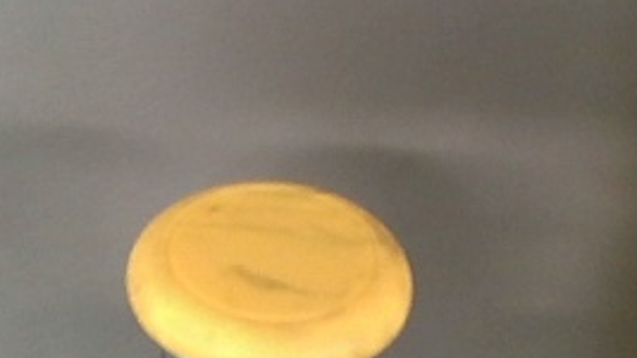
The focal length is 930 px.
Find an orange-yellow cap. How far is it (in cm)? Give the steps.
Pixel: (268, 282)
Endpoints: (127, 282), (411, 282)
Size in the image = 411 - 127 = 284 px
Actual size ~ 3.7 cm
Distance = focal length * actual size / size in the image = 930 * 3.7 / 284 = 12.1 cm
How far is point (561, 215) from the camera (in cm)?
20.5
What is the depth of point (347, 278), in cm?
12.1
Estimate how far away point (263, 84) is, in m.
0.198
